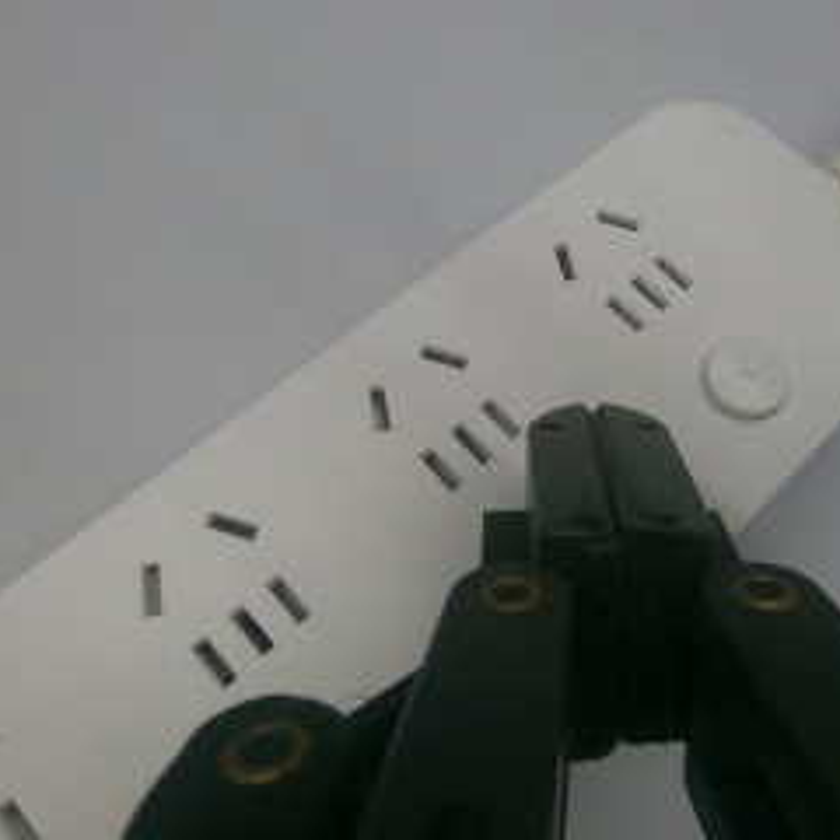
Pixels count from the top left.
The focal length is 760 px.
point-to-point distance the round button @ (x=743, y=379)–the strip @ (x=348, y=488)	3 inches.
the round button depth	5 inches.
